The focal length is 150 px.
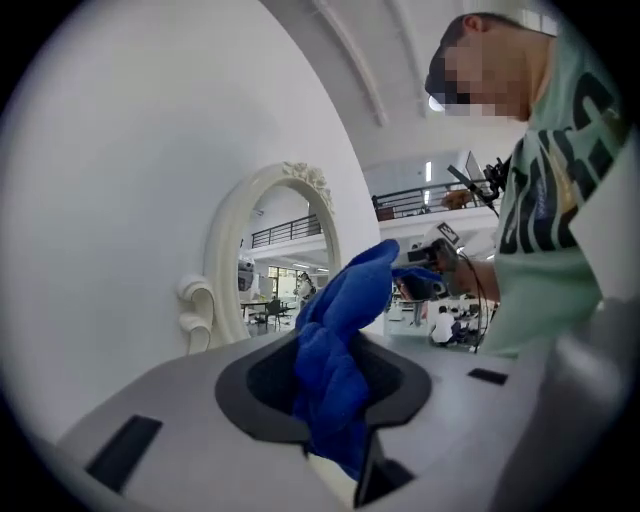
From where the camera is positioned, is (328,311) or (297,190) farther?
(297,190)

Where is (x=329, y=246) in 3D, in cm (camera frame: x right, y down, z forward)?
(4.4, -4.0, 67.1)

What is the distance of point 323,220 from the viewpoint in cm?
63.2

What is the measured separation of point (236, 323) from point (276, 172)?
0.373 m

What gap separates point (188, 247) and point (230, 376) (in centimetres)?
25.2

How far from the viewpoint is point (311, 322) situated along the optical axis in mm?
96

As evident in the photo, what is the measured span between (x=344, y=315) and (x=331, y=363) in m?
0.031

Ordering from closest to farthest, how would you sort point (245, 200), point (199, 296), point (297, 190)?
1. point (199, 296)
2. point (245, 200)
3. point (297, 190)

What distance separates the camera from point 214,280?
22.4cm

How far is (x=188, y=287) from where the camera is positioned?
0.636 feet

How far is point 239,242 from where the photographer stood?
0.274 metres

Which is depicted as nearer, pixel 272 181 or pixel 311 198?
pixel 272 181

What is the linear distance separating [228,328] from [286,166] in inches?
17.01

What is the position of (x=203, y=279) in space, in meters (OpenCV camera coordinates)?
(-0.195, 0.040, 0.216)

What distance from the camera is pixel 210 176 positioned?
0.242 meters

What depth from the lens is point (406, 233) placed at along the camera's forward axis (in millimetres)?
3495

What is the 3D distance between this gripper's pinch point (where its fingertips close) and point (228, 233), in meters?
0.248

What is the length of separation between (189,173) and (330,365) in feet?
1.152

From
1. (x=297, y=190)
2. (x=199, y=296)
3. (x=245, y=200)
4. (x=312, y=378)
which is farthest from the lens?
(x=297, y=190)

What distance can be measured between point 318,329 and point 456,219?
15.598 ft

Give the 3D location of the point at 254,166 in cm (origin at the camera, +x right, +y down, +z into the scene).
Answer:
(-16.3, -22.3, 32.9)

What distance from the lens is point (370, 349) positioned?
0.075 metres

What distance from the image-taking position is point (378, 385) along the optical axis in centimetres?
6.4

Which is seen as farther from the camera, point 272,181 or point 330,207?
point 330,207

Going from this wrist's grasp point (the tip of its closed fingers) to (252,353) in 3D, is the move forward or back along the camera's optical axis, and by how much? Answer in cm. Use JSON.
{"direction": "back", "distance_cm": 4.2}

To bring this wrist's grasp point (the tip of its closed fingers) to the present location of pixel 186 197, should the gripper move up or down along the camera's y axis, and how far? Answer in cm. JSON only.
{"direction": "up", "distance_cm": 15.5}

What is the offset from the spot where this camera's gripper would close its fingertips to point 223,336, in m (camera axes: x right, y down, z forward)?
(-0.180, 0.092, 0.115)
